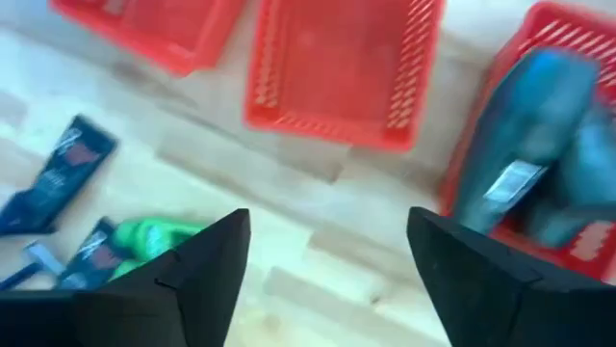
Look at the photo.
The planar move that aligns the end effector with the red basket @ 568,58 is 115 mm to the right and 55 mm up.
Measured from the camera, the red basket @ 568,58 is 148 mm away.
